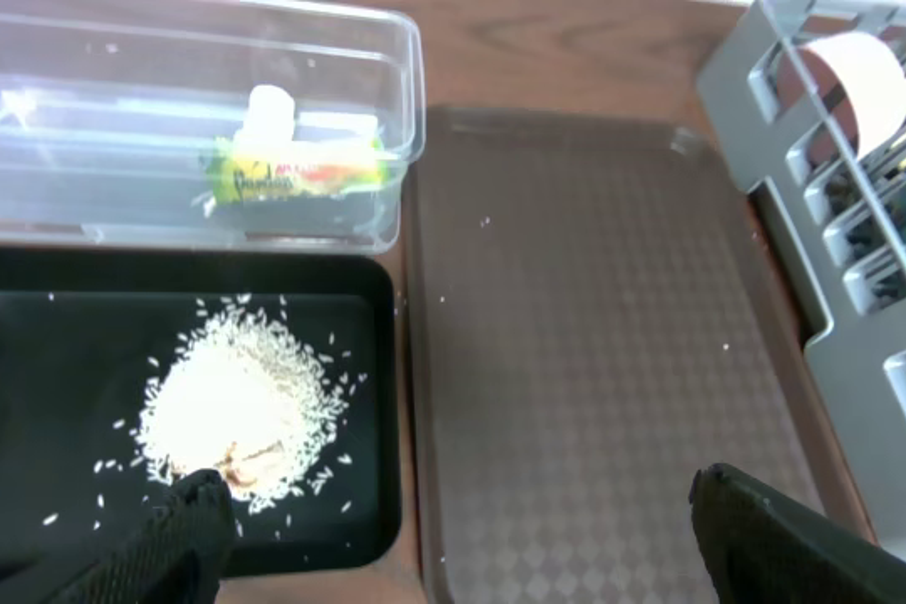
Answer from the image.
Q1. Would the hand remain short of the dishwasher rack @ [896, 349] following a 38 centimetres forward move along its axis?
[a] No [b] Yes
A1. a

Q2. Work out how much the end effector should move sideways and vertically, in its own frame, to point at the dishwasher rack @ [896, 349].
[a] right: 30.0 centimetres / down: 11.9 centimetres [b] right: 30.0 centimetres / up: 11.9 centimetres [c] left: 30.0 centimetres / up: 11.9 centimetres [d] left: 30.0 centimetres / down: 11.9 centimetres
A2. a

